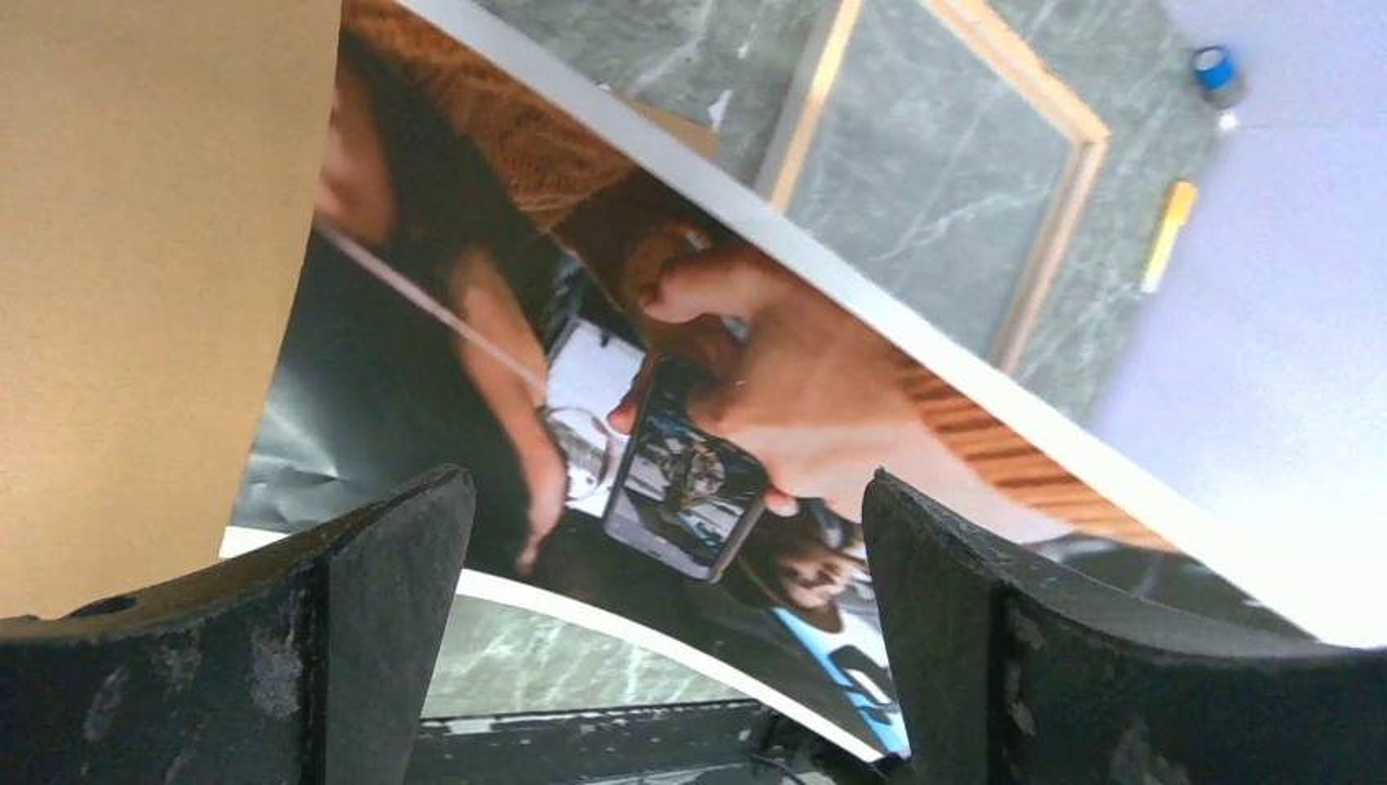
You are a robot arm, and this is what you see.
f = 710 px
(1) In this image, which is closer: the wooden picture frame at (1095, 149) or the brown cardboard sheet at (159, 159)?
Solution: The brown cardboard sheet
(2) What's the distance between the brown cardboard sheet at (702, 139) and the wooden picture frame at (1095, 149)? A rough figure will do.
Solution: 0.42 metres
